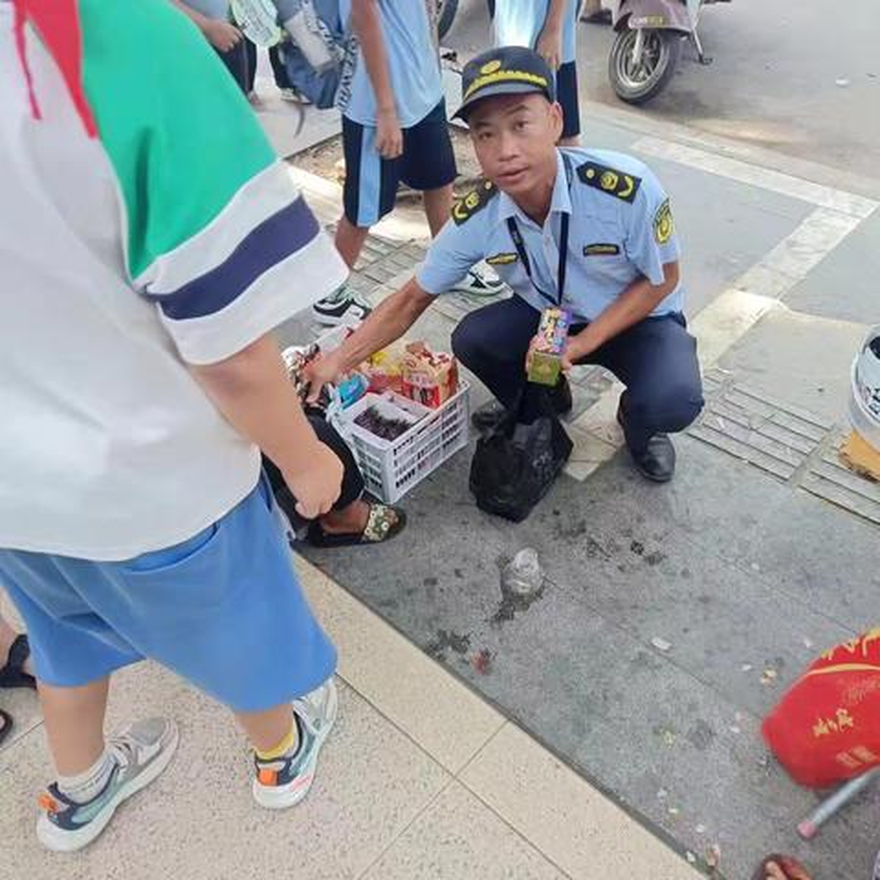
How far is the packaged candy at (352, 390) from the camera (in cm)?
256.8
